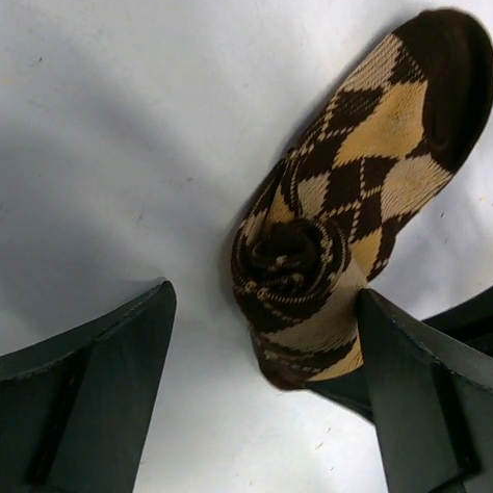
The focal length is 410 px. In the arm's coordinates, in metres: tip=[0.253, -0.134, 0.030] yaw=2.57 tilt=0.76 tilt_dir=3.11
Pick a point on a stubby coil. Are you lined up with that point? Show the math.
Stubby coil: pixel (295, 273)
Where the gripper would land if lowered straight down: (264, 294)
Error right in the image ≈ 0.008 m
Error up in the image ≈ 0.009 m
Image right, in the arm's axes = (cos(yaw), sin(yaw)) = (cos(2.57), sin(2.57)) = (-0.841, 0.541)
Image up, in the arm's axes = (-sin(yaw), cos(yaw)) = (-0.541, -0.841)
Move = error right · image right + error up · image up = 0.008 · (-0.841, 0.541) + 0.009 · (-0.541, -0.841) = (-0.012, -0.003) m
New position = tip + move = (0.253, -0.134) + (-0.012, -0.003) = (0.241, -0.137) m
Distance to move = √((-0.012)² + (-0.003)²) = 0.012 m
Lined up (within 0.02 m)? 0.012 < 0.02, so yes
